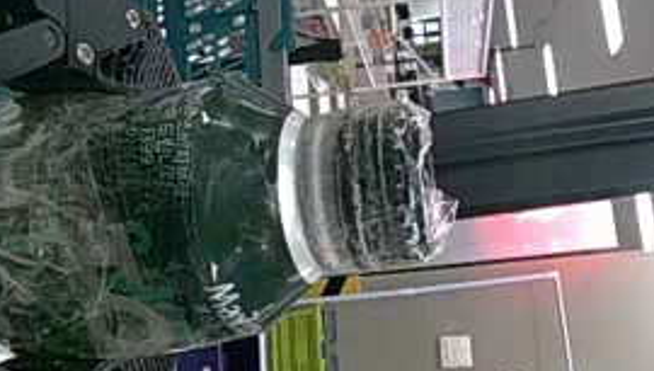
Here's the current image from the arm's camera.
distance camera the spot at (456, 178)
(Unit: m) 1.506 metres.
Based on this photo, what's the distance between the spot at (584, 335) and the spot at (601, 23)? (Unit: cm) 341.0 centimetres.
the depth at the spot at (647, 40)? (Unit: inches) 137.4 inches.
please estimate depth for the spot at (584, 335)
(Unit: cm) 194.2 centimetres.
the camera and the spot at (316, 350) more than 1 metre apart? Yes.
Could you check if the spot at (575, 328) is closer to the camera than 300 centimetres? Yes.
